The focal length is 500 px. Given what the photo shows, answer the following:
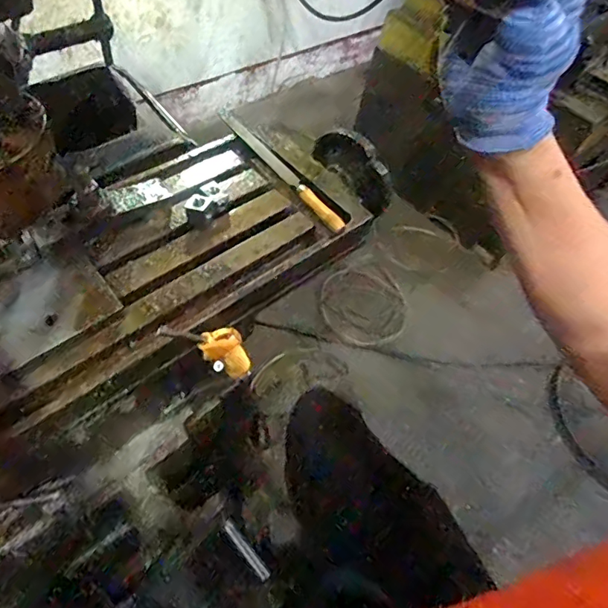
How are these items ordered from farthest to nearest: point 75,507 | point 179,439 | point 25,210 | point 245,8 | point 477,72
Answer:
1. point 245,8
2. point 179,439
3. point 75,507
4. point 25,210
5. point 477,72

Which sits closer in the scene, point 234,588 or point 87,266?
point 87,266

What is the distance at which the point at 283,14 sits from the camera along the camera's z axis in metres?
1.855

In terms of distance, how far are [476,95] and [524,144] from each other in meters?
0.043

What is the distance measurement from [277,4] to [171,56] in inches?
18.31

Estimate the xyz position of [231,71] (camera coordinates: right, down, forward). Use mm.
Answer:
(-312, -1010, 2010)

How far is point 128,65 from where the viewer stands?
173.3 cm

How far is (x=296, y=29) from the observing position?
2.107m

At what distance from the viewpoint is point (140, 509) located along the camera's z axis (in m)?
0.609

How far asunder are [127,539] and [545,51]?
0.614 meters

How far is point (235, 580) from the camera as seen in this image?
2.038 feet

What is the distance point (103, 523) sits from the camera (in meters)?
0.590

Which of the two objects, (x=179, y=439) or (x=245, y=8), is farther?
(x=245, y=8)

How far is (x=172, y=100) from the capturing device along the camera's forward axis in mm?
1946

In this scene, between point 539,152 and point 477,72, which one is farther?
point 539,152

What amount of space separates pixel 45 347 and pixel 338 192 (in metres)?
0.414

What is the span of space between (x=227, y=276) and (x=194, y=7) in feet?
5.113

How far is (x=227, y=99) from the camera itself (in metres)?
2.125

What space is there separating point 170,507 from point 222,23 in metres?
1.785

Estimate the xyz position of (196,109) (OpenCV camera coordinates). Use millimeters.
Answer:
(-472, -853, 2048)

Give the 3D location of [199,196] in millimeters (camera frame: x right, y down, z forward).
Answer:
(-128, -130, 582)

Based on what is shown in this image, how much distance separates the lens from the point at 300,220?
63.4cm

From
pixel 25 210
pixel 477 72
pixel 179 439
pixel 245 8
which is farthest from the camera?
pixel 245 8
